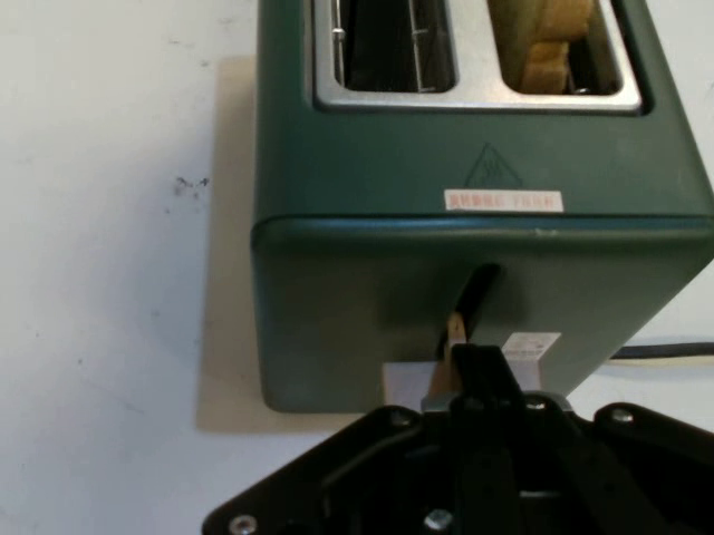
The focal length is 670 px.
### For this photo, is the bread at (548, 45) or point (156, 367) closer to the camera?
bread at (548, 45)

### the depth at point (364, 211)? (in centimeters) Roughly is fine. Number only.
17

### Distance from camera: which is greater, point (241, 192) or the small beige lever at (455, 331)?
point (241, 192)

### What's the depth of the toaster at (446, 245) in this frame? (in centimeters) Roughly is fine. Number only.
17

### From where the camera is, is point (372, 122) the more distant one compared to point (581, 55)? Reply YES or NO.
NO

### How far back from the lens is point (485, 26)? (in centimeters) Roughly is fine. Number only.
20

